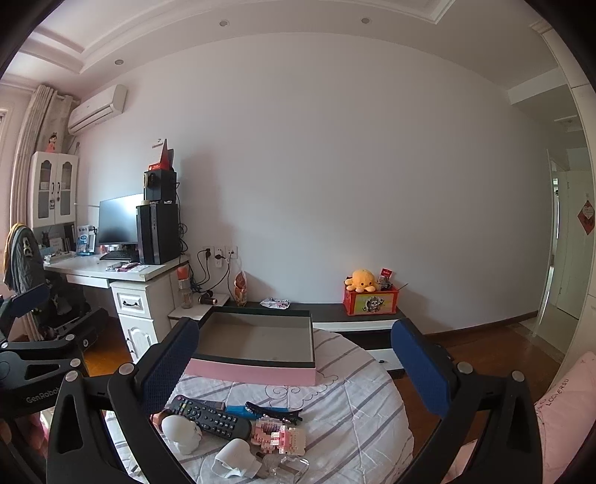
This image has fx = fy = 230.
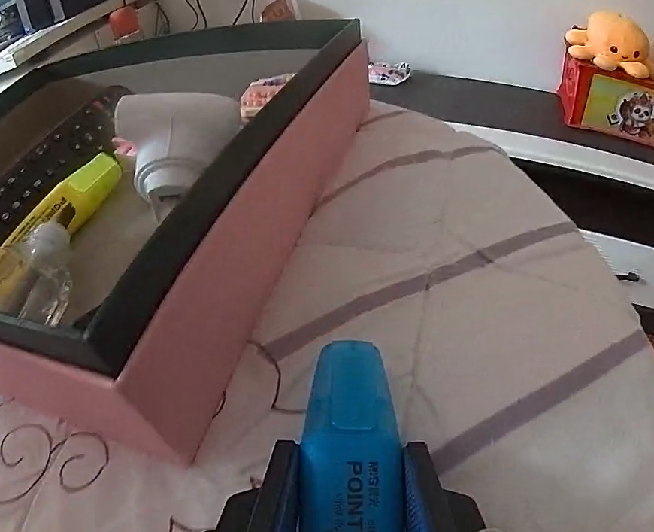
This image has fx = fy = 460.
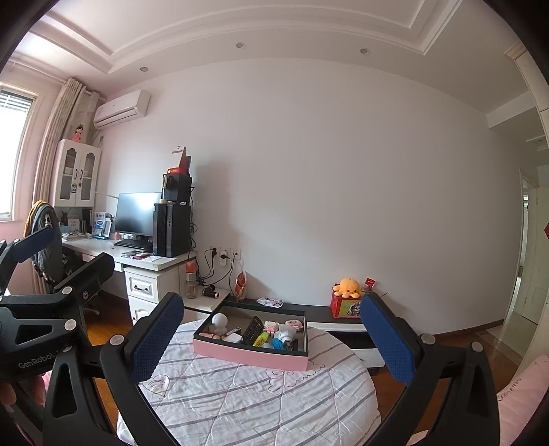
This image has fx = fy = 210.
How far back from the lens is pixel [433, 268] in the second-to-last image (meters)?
0.17 m
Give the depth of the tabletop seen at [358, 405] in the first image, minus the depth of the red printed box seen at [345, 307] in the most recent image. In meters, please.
-1.02 m
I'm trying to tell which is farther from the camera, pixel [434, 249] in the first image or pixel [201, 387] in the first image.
Pixel [434, 249] in the first image
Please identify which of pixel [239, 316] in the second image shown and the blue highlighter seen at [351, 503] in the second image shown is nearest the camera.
The blue highlighter seen at [351, 503] in the second image shown
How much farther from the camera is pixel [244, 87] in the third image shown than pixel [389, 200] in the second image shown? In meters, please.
1.36 m
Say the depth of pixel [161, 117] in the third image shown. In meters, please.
1.66 m
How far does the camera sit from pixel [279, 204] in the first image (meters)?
1.48 m
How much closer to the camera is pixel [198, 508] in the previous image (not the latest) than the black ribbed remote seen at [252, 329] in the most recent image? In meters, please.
0.45 m
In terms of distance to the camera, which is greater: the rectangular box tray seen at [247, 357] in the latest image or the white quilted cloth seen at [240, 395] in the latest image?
The rectangular box tray
